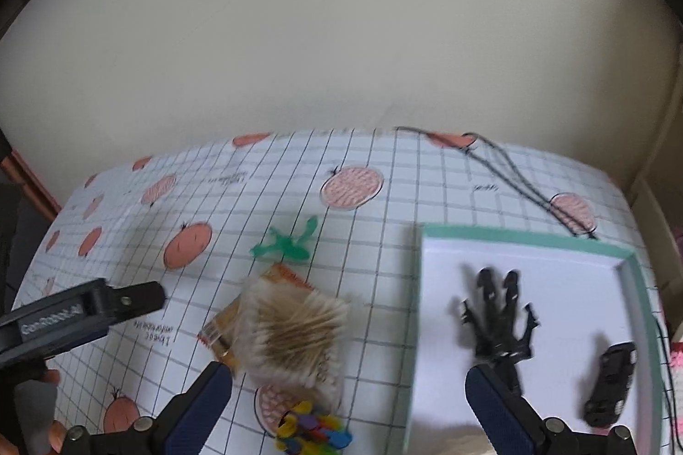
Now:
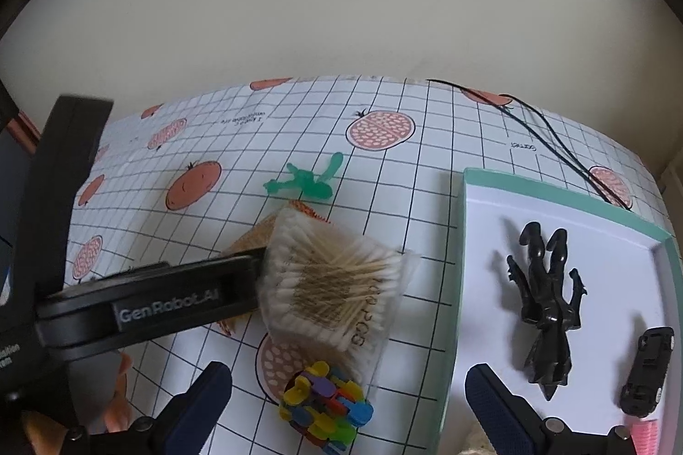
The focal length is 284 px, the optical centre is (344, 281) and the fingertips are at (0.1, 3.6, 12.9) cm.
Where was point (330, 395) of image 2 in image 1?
[313, 427]
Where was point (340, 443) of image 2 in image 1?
out of view
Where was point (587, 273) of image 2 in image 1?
[543, 304]
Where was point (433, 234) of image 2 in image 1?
[399, 286]
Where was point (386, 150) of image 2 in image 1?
[357, 207]
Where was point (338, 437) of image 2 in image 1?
out of view
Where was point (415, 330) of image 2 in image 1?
[386, 371]
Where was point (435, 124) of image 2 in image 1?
[401, 176]
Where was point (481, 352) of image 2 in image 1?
[442, 385]
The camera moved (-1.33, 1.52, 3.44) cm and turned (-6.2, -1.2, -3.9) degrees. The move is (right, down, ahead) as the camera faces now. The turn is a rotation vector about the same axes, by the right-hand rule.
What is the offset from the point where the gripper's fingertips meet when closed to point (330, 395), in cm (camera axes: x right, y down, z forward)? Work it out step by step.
Match in image 1: (313, 427)
Lens distortion: too large to triangulate
Estimated depth ≈ 12.7 cm
Right of the camera ≈ -0.7 cm
Down from the camera ≈ 5.5 cm
From the fingertips = (right, down, depth) - fingertips = (-0.7, 5.5, 12.7) - (0.1, 3.6, 12.9) = (-0.8, 1.9, -0.2) cm
Would the fingertips close on that exact spot? maybe
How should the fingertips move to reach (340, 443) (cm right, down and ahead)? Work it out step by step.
Match in image 1: out of view, so can't triangulate
Estimated depth ≈ 13.1 cm
Right of the camera ≈ -0.2 cm
Down from the camera ≈ 8.5 cm
From the fingertips = (right, down, depth) - fingertips = (-0.2, 8.5, 13.1) - (0.1, 3.6, 12.9) = (-0.3, 4.9, 0.2) cm
Would the fingertips close on that exact spot? no
